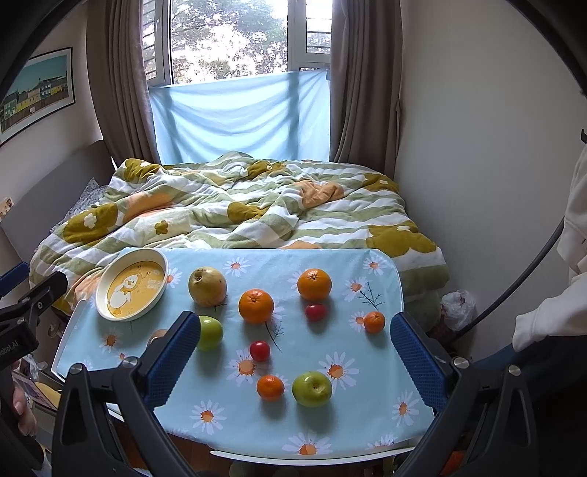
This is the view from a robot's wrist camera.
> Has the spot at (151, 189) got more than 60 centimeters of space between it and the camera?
Yep.
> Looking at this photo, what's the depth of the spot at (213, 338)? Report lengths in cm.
Approx. 30.0 centimeters.
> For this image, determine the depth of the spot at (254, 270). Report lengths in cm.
Approx. 44.7 centimeters.
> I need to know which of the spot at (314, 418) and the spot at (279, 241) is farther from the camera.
The spot at (279, 241).
